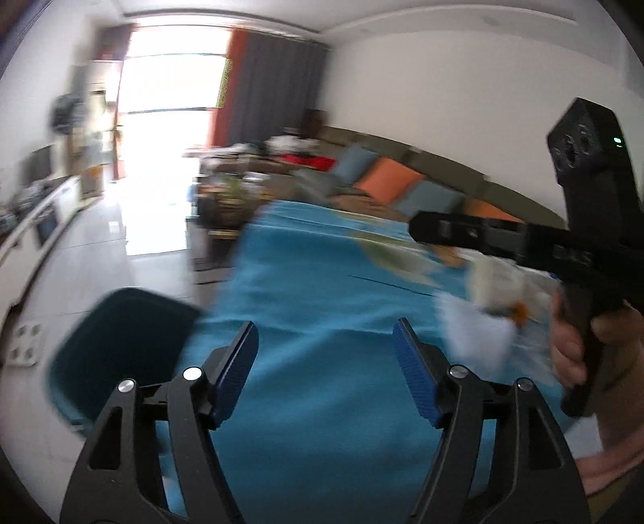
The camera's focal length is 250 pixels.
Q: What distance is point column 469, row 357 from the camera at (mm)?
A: 183 millimeters
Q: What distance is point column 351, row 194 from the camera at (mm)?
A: 1870 millimeters
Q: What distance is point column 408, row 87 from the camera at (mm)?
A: 1944 millimeters
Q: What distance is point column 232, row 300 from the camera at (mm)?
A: 206 millimeters
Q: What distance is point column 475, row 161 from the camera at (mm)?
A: 1572 millimeters
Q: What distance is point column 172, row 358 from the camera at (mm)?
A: 233 millimeters
